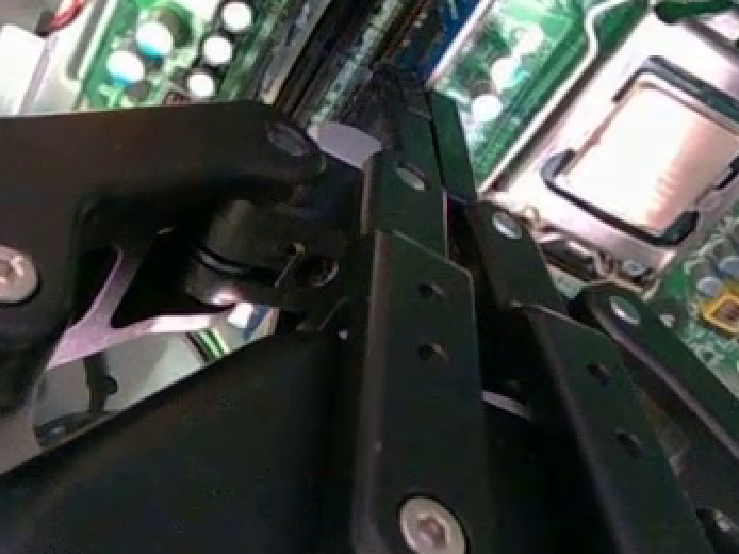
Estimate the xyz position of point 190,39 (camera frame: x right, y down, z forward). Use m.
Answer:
(-0.038, -0.051, 0.175)

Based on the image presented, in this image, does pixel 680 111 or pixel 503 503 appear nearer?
pixel 503 503

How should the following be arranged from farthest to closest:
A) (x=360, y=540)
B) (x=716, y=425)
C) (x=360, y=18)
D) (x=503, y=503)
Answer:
(x=360, y=18), (x=716, y=425), (x=503, y=503), (x=360, y=540)

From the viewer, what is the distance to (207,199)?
0.105m

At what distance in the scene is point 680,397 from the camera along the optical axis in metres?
0.114

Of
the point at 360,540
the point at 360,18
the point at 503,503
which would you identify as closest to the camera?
the point at 360,540

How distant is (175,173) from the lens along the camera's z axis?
0.328ft

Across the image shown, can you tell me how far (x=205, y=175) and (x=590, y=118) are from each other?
0.106 meters

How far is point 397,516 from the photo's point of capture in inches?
2.67

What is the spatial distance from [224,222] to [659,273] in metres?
0.134

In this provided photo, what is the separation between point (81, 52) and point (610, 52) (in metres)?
0.118

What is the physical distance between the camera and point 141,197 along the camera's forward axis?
9.5 cm

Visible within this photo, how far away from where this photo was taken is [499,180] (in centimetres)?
19.5

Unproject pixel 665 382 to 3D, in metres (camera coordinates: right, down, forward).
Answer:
(0.039, 0.014, 0.116)

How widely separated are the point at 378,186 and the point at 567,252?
0.096 metres

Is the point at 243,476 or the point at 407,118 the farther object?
the point at 407,118

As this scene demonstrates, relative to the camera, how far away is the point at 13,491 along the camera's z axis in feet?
0.207

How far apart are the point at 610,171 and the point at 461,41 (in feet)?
0.150

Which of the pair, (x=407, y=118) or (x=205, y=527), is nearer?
(x=205, y=527)

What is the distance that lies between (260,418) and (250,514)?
0.036 feet

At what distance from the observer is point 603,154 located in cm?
18.6

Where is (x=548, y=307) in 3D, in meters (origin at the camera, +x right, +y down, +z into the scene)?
(0.025, 0.004, 0.119)

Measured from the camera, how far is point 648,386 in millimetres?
118
